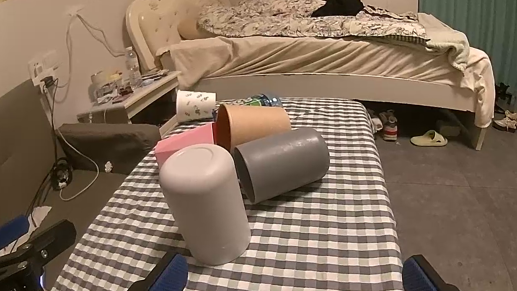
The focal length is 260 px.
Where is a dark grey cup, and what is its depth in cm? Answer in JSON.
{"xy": [281, 164], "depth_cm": 28.2}
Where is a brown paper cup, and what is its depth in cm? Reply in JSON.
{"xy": [254, 126], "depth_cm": 31.6}
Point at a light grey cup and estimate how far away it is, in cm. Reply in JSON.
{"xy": [205, 203], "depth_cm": 19.9}
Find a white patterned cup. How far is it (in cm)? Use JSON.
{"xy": [196, 104], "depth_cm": 47.6}
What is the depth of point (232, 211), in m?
0.222
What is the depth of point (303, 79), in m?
1.250
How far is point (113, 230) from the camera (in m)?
0.269
